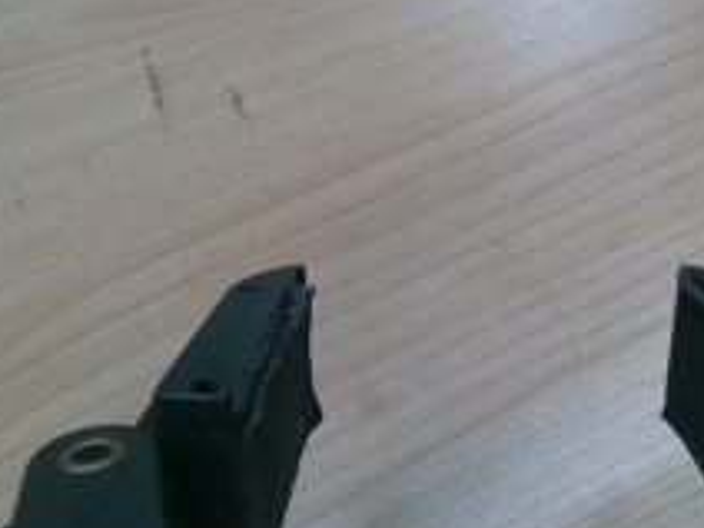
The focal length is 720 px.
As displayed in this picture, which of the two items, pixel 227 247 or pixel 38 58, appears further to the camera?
pixel 38 58

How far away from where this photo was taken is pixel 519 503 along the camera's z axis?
5.19 inches

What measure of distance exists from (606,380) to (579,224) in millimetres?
40

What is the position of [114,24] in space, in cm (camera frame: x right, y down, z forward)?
(-7.4, -7.6, 23.7)

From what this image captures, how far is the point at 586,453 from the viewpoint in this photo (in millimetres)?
135

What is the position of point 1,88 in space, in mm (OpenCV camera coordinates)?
(-105, -53, 228)

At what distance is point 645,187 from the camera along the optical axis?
0.167 m

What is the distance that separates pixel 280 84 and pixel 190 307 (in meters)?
0.074

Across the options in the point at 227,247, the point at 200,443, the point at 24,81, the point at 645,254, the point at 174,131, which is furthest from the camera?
the point at 24,81

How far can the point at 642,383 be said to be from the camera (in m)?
0.140

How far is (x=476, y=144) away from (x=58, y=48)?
138 millimetres

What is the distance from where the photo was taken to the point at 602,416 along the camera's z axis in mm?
138

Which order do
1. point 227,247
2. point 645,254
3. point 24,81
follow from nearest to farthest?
point 645,254 → point 227,247 → point 24,81

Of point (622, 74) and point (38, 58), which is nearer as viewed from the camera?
point (622, 74)

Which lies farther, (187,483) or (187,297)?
(187,297)

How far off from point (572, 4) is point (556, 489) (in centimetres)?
14.3

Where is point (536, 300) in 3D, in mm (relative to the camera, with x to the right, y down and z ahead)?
(41, 8, 155)

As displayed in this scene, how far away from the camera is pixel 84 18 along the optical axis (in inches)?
9.51

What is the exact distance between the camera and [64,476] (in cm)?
6.6

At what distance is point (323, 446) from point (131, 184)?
0.093m

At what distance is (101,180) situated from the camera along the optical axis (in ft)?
0.651

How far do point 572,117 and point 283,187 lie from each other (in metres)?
0.077

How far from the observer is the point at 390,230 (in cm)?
17.3
